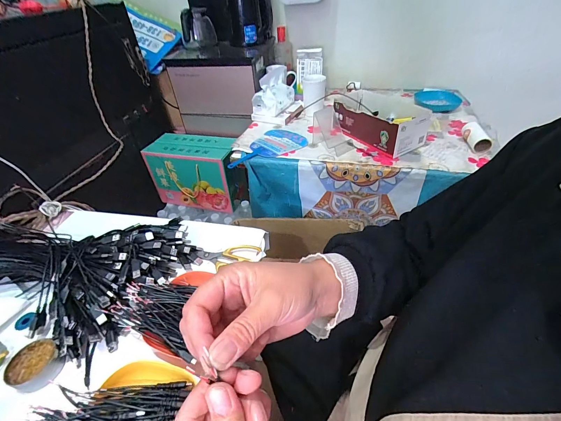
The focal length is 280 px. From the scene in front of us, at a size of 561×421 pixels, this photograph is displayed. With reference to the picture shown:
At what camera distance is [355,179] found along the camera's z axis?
2.454 ft

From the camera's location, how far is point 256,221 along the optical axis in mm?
928

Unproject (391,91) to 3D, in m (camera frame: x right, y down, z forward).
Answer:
(0.457, -0.489, 1.146)

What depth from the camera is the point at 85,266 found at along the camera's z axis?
0.469 metres

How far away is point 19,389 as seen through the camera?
0.385m

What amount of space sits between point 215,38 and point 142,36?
281 millimetres

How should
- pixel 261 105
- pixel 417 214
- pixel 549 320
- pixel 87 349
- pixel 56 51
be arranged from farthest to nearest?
pixel 261 105 → pixel 56 51 → pixel 87 349 → pixel 417 214 → pixel 549 320

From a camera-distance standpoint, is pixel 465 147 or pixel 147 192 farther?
pixel 147 192

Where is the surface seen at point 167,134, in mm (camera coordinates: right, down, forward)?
(-436, -294, 1080)

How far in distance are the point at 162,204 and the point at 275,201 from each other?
0.517 metres

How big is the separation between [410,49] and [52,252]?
46.51 inches

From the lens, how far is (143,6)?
101.8cm

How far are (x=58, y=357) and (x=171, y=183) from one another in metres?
0.733

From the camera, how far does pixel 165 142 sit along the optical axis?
40.85 inches

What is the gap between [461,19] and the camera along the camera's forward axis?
996mm

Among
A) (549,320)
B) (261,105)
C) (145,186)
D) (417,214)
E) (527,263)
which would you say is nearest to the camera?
(549,320)

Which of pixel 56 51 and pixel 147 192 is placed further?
pixel 147 192

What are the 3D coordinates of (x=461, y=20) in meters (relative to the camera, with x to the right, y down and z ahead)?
(0.649, -0.681, 1.001)

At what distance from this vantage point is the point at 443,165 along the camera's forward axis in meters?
0.701

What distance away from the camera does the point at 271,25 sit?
1.018 m

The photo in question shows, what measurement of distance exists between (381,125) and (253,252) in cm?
45.6

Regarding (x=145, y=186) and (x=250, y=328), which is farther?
(x=145, y=186)

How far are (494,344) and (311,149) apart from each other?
674 millimetres
